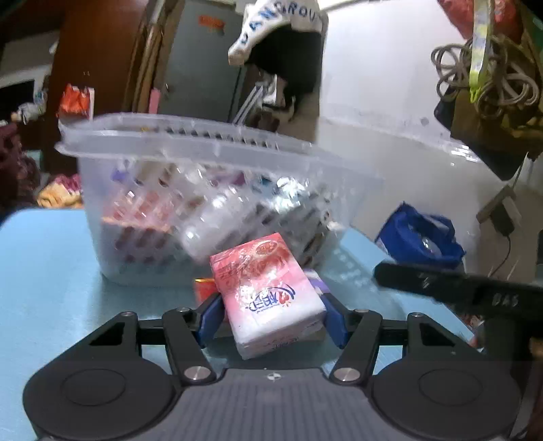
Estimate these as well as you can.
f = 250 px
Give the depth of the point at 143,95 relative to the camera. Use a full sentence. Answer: The estimated depth of the point at 143,95 from the camera is 192.9 cm.
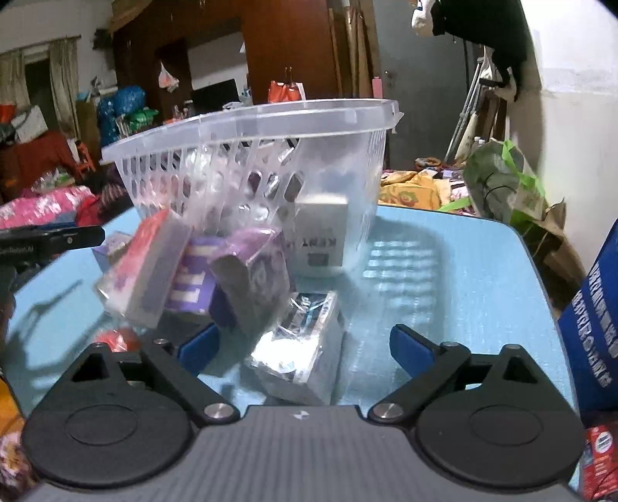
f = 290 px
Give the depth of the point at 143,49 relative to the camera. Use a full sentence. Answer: The estimated depth of the point at 143,49 from the camera is 222.6 cm.
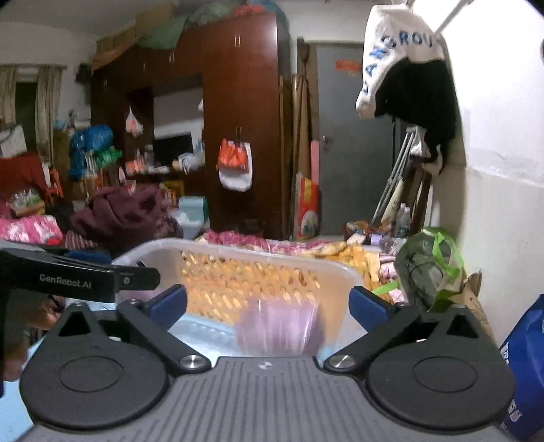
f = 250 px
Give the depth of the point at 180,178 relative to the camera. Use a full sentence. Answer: The estimated depth of the point at 180,178 from the camera is 264.5 cm.
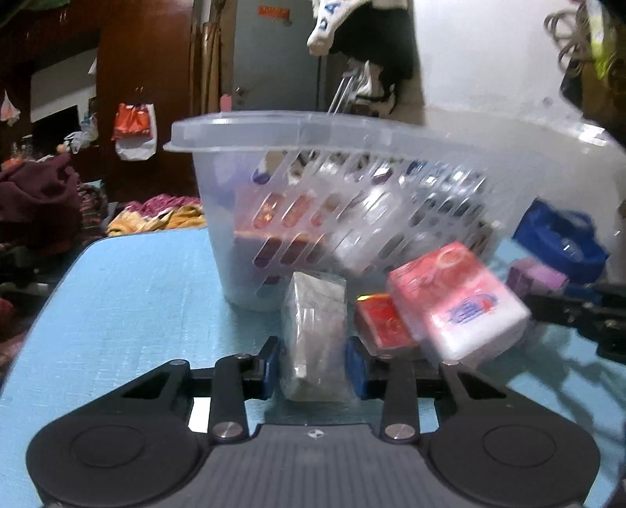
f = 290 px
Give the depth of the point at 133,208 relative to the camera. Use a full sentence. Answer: The estimated depth of the point at 133,208 from the camera is 101.2 cm.
